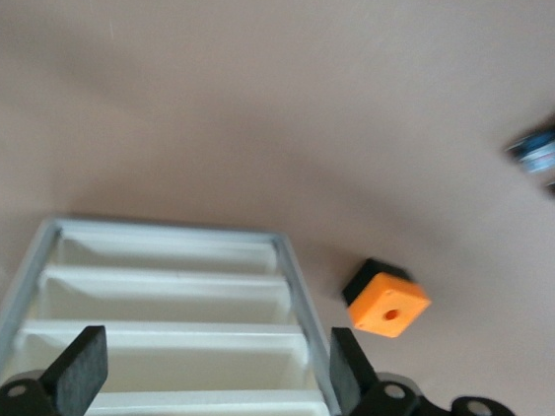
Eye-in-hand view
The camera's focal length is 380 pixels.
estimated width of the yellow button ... 0.079 m
